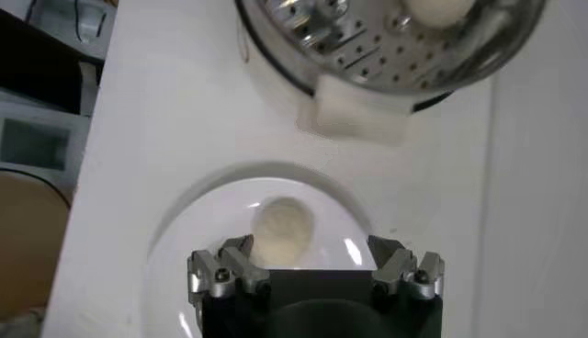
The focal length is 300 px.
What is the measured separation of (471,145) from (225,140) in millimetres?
390

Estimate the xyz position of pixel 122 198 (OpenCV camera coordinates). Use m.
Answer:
(-0.231, 0.038, 0.396)

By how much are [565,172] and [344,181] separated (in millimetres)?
388

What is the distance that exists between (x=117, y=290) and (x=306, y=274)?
0.342m

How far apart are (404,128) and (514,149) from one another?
0.195 metres

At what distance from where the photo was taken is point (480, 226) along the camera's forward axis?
0.479 meters

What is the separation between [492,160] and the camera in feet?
1.606

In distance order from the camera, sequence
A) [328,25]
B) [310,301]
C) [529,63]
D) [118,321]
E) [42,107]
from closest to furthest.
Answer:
1. [310,301]
2. [328,25]
3. [118,321]
4. [529,63]
5. [42,107]

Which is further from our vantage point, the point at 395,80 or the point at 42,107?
the point at 42,107

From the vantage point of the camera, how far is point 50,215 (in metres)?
0.943

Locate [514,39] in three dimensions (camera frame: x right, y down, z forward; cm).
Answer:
(18.9, -11.4, 26.0)

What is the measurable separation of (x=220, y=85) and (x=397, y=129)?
0.894ft

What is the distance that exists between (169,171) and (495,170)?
505 mm

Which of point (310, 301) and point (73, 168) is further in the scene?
point (73, 168)

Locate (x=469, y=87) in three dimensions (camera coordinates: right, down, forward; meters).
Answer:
(0.284, -0.137, 0.494)

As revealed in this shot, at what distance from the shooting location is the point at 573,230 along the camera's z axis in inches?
19.65

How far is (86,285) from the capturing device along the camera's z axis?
380mm

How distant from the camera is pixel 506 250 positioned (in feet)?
1.574

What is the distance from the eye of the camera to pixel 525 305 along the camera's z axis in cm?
47.6

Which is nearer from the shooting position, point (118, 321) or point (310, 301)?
point (310, 301)

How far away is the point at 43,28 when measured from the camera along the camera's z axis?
0.906 meters

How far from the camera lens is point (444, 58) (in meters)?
0.320

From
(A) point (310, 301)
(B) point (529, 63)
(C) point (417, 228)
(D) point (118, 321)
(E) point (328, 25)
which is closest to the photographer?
(A) point (310, 301)
